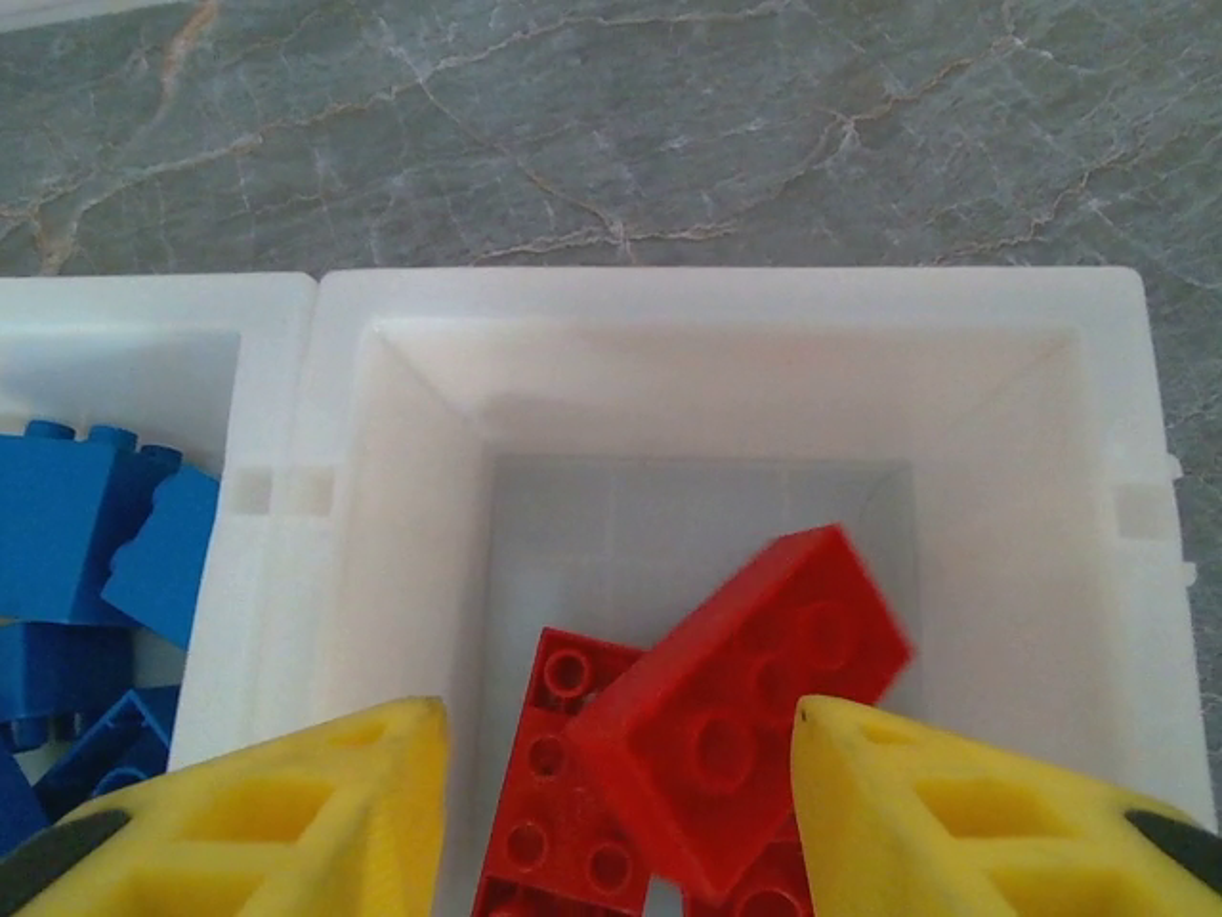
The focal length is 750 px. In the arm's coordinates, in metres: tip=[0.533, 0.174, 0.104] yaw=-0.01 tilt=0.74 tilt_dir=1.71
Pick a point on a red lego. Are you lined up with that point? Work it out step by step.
Red lego: pixel (680, 746)
Going straight down, the gripper lands at: (636, 723)
Gap right in the picture ≈ 0.007 m
Gap up in the picture ≈ -0.004 m
Picture right, in the arm's axes = (cos(yaw), sin(yaw)) = (cos(-0.01), sin(-0.01)) = (1.000, -0.010)
Picture up, in the arm's axes = (-sin(yaw), cos(yaw)) = (0.010, 1.000)
Move = gap right × picture right + gap up × picture up = 0.007 × (1.000, -0.010) + (-0.004) × (0.010, 1.000) = (0.007, -0.004) m
Target = tip + move = (0.533, 0.174) + (0.007, -0.004) = (0.540, 0.170) m
Length of the move = √(0.007² + (-0.004)²) = 0.008 m
Lined up (within 0.02 m)? 0.008 < 0.02, so yes
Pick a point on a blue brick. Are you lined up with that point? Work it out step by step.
Blue brick: pixel (73, 497)
Going straight down, the gripper lands at: (636, 723)
Gap right in the picture ≈ -0.122 m
Gap up in the picture ≈ 0.042 m
Picture right, in the arm's axes = (cos(yaw), sin(yaw)) = (cos(-0.01), sin(-0.01)) = (1.000, -0.010)
Picture up, in the arm's axes = (-sin(yaw), cos(yaw)) = (0.010, 1.000)
Move = gap right × picture right + gap up × picture up = -0.122 × (1.000, -0.010) + 0.042 × (0.010, 1.000) = (-0.122, 0.043) m
Target = tip + move = (0.533, 0.174) + (-0.122, 0.043) = (0.411, 0.217) m
Length of the move = √((-0.122)² + 0.043²) = 0.129 m
Lined up (within 0.02 m)? 0.129 ≥ 0.02, so no
